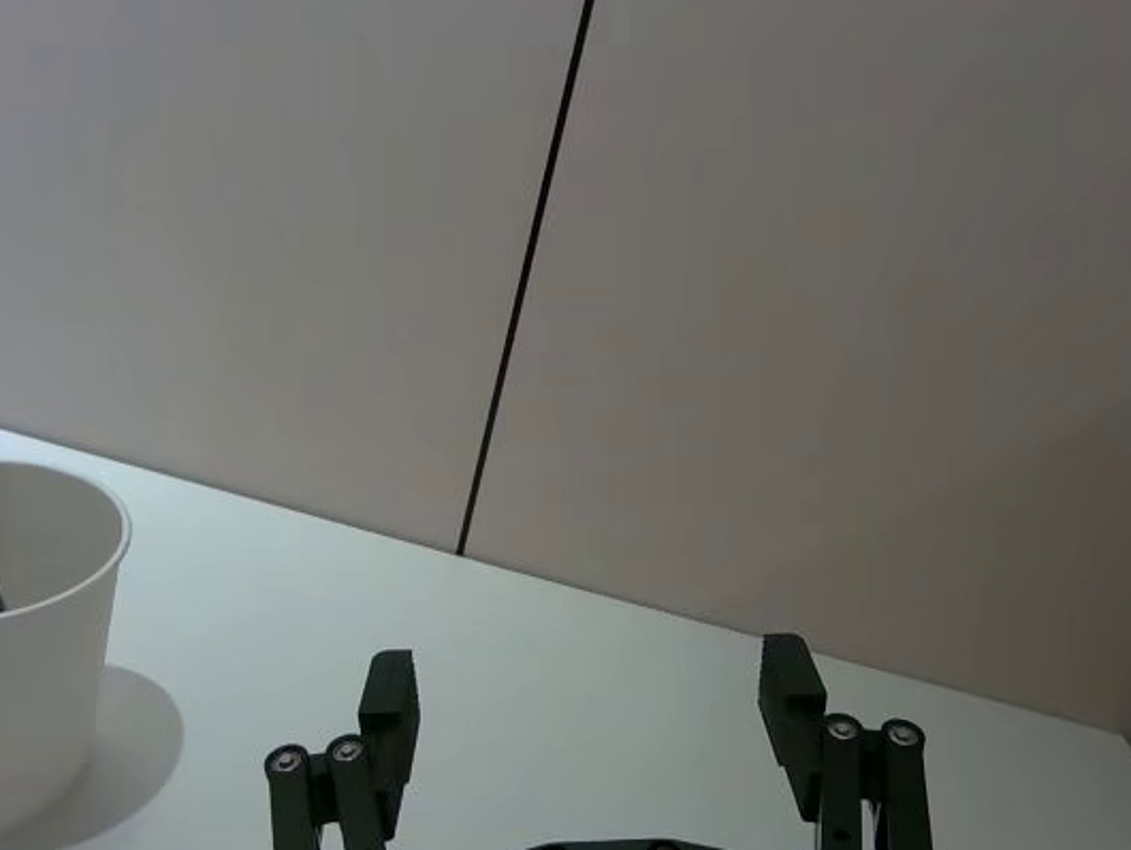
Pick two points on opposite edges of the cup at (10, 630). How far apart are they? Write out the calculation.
Actual size ~ 13.3 cm
Opposite edges: (10, 462), (10, 827)
Size in the image = 827 - 462 = 365 px
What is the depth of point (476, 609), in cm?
48.2
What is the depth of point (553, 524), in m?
0.50
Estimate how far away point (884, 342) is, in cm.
42.9
